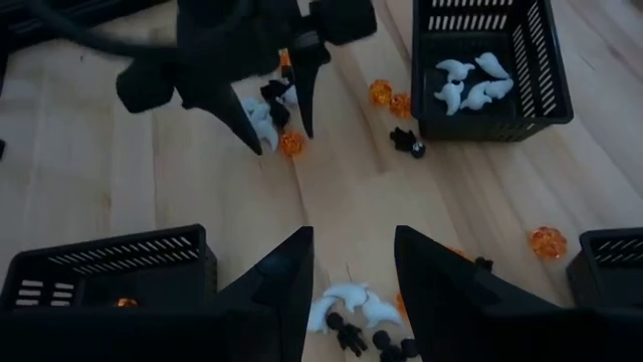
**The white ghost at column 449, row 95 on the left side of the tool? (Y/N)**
N

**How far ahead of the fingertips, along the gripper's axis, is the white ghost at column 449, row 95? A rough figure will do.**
217 mm ahead.

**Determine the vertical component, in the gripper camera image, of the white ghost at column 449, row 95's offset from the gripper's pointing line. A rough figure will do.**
I'd say 24 mm up.

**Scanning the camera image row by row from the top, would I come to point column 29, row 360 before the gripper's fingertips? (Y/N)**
N.

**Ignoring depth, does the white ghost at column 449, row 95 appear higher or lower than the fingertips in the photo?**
In the photo, the white ghost at column 449, row 95 appears higher than the fingertips.

